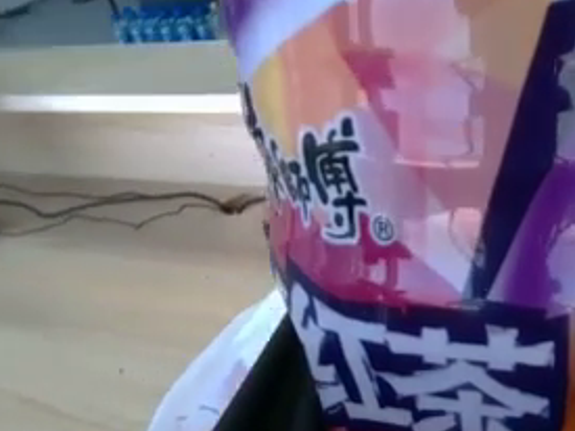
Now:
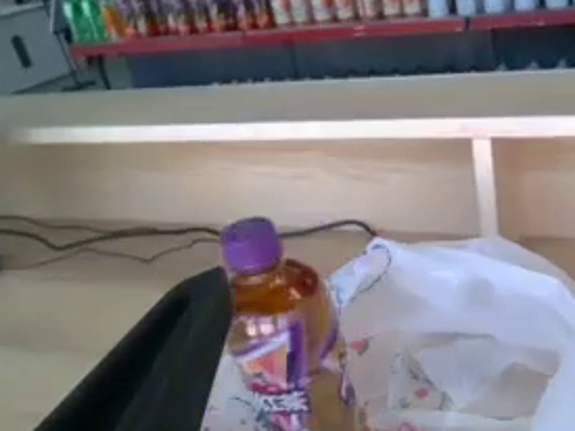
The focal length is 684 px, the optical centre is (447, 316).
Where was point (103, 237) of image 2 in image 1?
[91, 204]
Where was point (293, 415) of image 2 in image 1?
out of view
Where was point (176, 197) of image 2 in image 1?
[162, 157]
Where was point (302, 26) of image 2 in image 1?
out of view
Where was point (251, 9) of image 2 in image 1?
out of view
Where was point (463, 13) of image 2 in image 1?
out of view
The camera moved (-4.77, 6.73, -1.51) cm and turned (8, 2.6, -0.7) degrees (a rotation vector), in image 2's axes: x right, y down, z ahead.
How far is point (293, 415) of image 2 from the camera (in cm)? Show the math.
Same point in image 1: out of view, so can't triangulate
Depth by eye ≈ 35.5 cm
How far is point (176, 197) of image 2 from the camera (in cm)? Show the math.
Same point in image 1: (162, 157)
Lens distortion: small
Without the rotation = (162, 157) rotated by (-8, -2.6, 0.7) degrees = (133, 249)
Shift in y = 249 - 197 = 52 px
Pixels from centre = 249 - 316 = -67 px
Depth = (focal length × move down - pixels from centre × move ahead) / shift = (684 × 6.73 - (-67) × (-1.51)) / 52 = (4603.32 - 101.17) / 52 = 4502.15 / 52 = 86.6 cm
